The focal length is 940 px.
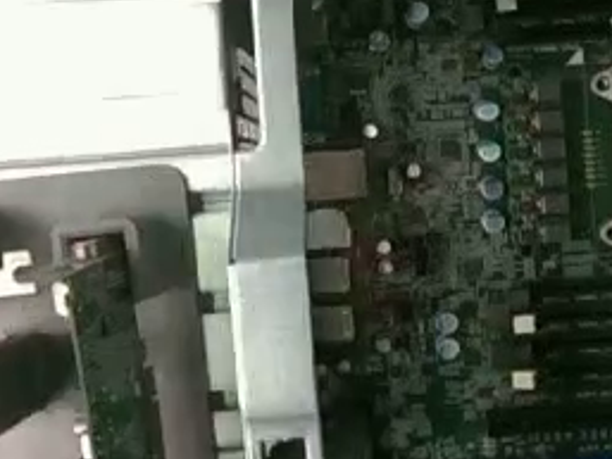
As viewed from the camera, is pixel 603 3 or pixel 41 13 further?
pixel 41 13

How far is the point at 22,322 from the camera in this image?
0.376 meters

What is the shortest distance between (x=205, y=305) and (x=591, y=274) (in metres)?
0.151

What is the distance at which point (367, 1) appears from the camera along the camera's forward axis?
1.149 ft

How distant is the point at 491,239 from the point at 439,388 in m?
0.061

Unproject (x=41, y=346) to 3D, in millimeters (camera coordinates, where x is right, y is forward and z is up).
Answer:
(-101, 376, -45)

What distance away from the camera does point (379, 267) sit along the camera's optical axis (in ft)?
1.164

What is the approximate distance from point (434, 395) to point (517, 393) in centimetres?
3.2

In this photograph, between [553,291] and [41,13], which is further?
[41,13]

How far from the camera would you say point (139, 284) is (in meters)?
0.379

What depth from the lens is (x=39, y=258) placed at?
377mm

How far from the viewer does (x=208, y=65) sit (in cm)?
37.4

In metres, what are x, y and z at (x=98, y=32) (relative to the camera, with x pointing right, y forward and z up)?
(-0.081, 0.379, 0.078)

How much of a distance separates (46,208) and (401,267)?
5.53 inches

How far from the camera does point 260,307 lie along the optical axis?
0.853ft

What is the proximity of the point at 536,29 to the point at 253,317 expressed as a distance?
0.164 metres

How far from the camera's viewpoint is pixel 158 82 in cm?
37.7

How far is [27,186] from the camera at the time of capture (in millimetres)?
378

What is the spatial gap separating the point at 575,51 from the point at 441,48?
0.164 ft

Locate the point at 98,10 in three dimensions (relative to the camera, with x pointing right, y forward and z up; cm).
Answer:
(-8.1, 37.9, 8.7)

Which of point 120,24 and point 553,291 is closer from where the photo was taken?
point 553,291
